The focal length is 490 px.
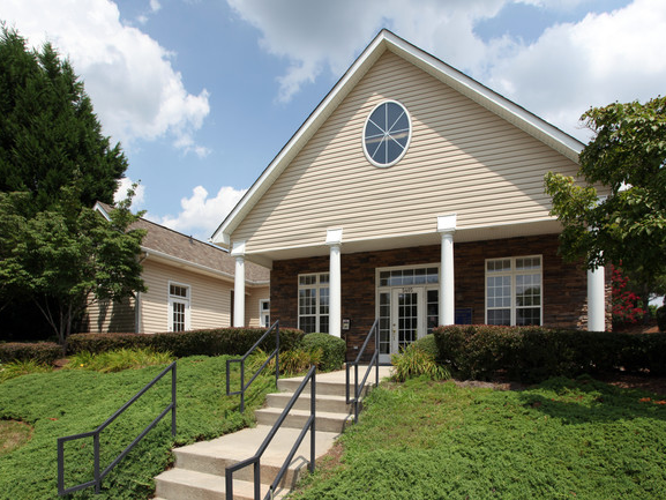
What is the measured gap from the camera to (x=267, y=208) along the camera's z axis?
13.2 m

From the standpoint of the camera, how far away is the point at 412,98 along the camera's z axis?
38.5ft

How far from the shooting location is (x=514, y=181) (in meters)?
10.3

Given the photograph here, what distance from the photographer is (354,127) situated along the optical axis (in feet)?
40.5

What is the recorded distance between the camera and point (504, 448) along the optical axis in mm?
5128

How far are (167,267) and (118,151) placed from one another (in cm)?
835

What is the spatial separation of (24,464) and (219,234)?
7786 mm

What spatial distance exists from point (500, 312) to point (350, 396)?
557cm

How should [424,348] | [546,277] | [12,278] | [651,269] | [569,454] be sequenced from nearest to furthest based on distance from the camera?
1. [569,454]
2. [651,269]
3. [424,348]
4. [546,277]
5. [12,278]

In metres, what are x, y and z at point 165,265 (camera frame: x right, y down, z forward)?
(-5.77, 0.52, 16.90)

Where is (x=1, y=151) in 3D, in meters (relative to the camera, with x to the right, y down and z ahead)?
(-12.04, -3.57, 17.91)

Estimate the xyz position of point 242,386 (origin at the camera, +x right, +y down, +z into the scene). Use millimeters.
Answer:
(-1399, 2121, 7601)

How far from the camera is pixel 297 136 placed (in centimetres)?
1253

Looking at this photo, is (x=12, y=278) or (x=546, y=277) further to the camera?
(x=12, y=278)

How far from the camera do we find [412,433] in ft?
19.5

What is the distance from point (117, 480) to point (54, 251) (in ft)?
31.8

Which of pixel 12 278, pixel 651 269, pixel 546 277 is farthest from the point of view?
pixel 12 278

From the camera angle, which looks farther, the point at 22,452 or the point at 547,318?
the point at 547,318

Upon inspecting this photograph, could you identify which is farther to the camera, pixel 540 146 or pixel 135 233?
pixel 135 233

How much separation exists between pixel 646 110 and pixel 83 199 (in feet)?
65.9

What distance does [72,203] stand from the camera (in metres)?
15.3

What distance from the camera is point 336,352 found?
35.3ft

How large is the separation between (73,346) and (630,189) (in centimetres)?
1390
